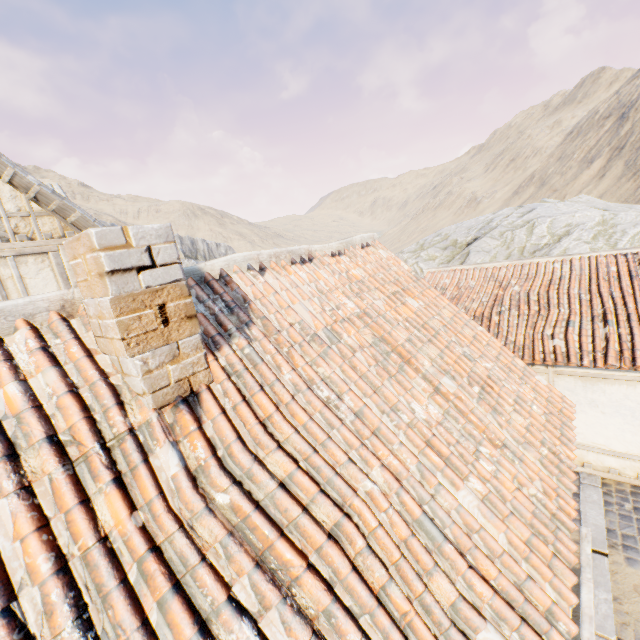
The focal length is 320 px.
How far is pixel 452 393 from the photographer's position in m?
3.86

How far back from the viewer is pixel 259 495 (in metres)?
2.10

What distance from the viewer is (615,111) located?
4850cm

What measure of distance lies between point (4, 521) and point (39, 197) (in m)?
7.23

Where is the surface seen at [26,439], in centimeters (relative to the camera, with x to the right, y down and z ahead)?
(-163, 66, 178)

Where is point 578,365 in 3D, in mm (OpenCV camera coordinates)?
(4859, 855, 6016)

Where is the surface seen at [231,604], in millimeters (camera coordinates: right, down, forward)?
(-451, 1449, 1630)

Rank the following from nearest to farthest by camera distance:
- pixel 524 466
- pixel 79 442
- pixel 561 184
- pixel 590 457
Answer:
pixel 79 442 < pixel 524 466 < pixel 590 457 < pixel 561 184

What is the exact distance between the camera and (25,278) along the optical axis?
6.36m

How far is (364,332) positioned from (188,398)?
218 cm

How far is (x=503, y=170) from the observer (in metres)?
76.9

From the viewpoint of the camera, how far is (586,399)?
6.88 meters

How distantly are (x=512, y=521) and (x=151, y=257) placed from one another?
11.9 feet

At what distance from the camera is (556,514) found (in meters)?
3.13

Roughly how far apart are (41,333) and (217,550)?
1.86 m

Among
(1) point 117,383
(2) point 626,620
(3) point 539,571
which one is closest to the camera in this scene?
(1) point 117,383

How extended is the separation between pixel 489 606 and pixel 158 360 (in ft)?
9.37

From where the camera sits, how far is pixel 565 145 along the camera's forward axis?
5694 cm

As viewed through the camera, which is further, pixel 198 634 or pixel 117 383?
pixel 117 383

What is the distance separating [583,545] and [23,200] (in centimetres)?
1143

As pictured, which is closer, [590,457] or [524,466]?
[524,466]

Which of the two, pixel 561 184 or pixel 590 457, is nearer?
pixel 590 457

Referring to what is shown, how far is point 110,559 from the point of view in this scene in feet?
5.15
